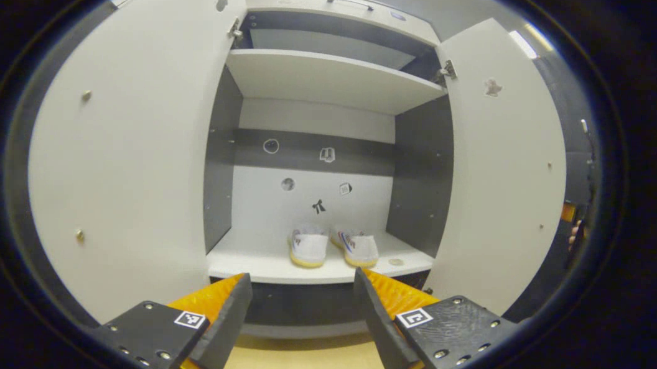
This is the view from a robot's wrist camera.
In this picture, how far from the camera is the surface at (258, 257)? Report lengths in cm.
The surface at (258, 257) sits about 38.9 centimetres away.
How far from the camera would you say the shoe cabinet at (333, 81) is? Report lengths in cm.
About 39.5 centimetres.
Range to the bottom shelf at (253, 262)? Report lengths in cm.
I'd estimate 36.3 centimetres.
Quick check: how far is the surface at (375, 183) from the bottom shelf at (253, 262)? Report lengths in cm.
Approximately 44.5 centimetres.
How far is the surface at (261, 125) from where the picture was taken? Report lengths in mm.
Around 537 millimetres.
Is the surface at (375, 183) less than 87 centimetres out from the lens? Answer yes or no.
Yes
